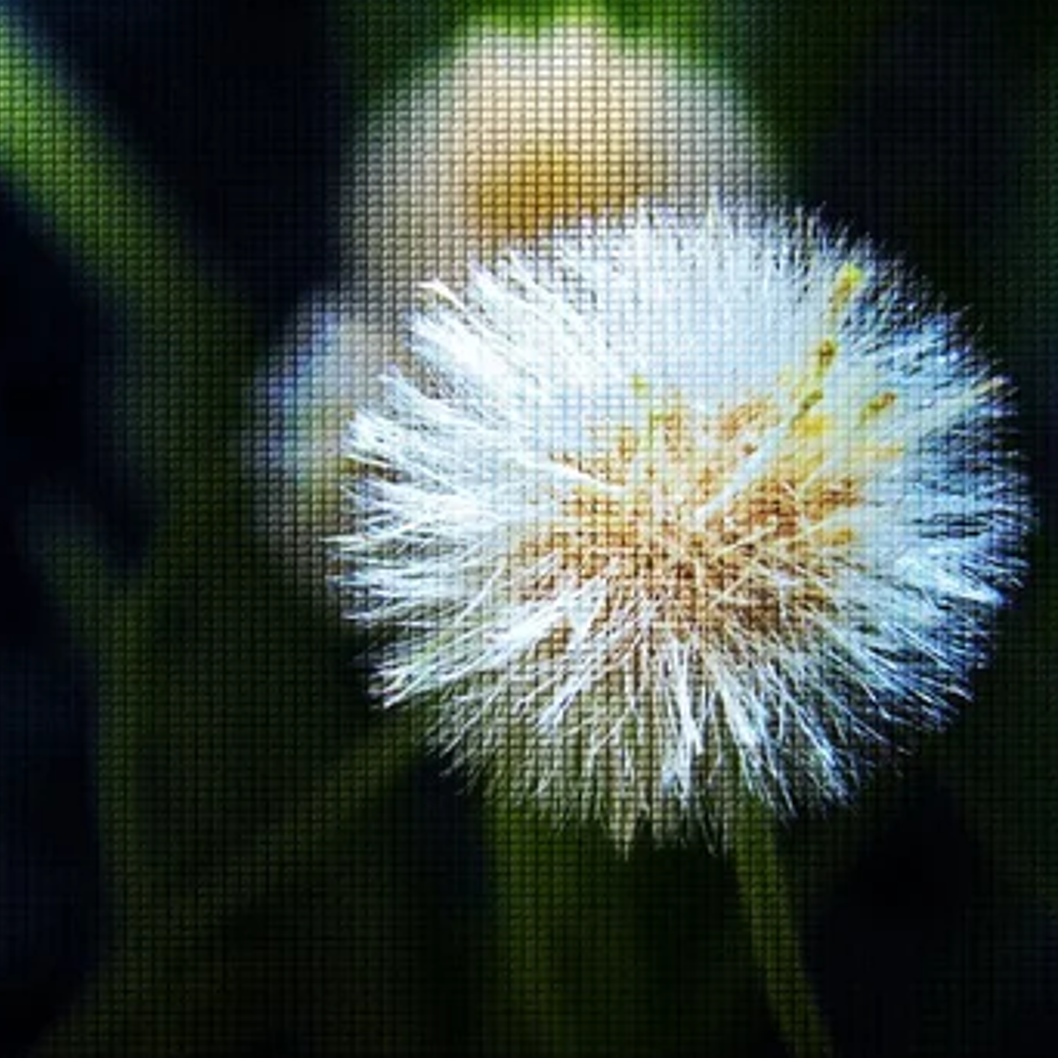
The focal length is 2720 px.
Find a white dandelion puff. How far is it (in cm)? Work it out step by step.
Location: (679, 518)
Opposite edges: (344, 586), (1006, 456)
Apparent size = sqrt((1006 - 344)^2 + (586 - 456)^2) = 675 px
Physical size: about 3.0 cm
Distance from the camera = focal length * physical size / apparent size = 2720 * 3.0 / 675 = 12.1 cm
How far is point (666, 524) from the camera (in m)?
0.119
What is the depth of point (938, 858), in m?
0.127
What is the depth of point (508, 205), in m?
0.124
